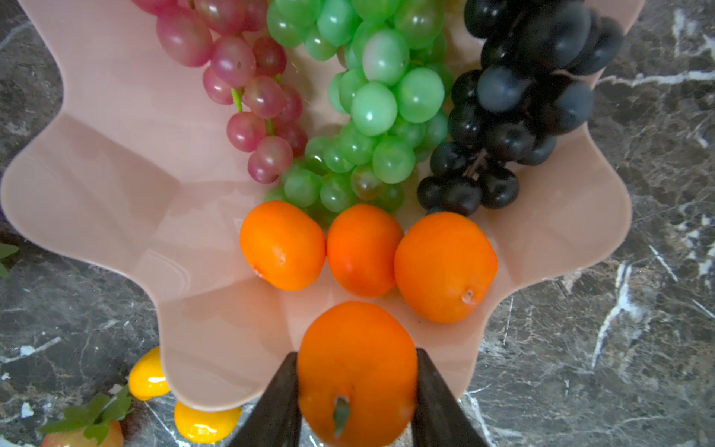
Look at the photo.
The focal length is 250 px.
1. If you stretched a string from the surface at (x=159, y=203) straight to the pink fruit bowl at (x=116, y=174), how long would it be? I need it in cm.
2.0
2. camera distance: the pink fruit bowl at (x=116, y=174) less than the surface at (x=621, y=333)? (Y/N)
Y
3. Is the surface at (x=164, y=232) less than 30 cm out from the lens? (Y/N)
Y
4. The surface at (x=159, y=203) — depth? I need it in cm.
12.6
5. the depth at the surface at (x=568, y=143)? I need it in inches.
4.4
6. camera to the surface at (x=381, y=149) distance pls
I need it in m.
0.105
